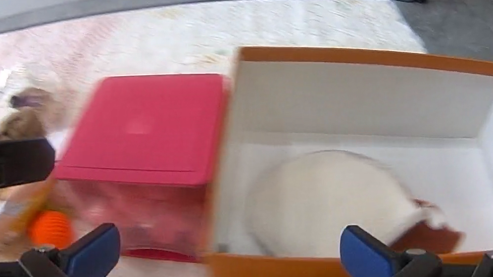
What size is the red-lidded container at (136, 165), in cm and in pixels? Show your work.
Actual size ≈ 15.2 cm
Opposite edges: (122, 248), (149, 75)
Apparent size = √((149 − 122)² + (248 − 75)²) = 175 px
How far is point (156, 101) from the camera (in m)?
0.288
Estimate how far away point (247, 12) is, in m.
0.626
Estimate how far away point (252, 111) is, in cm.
37.5
